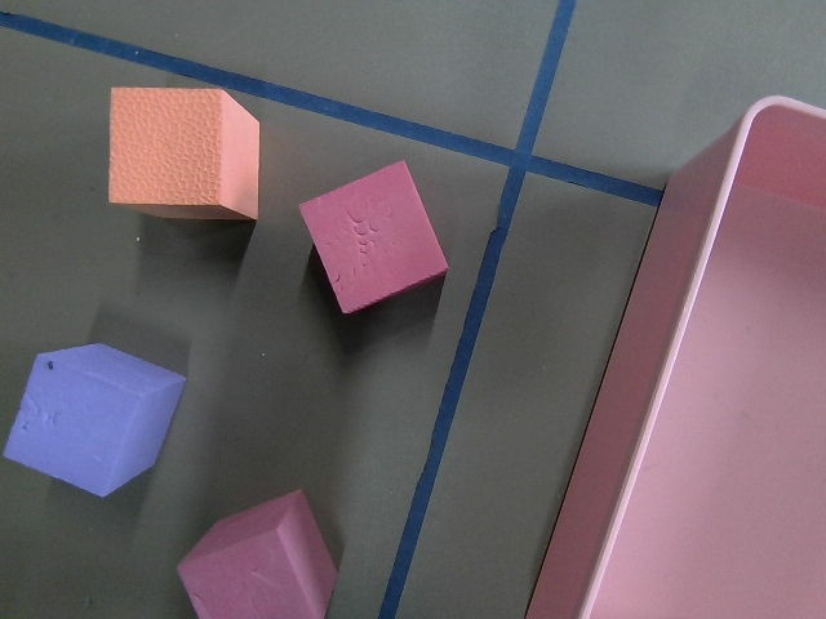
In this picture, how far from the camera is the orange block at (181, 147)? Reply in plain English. Around 30.9cm.
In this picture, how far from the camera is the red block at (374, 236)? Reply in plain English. Around 30.9cm.
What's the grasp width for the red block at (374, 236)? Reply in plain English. The red block at (374, 236): about 6.0cm.
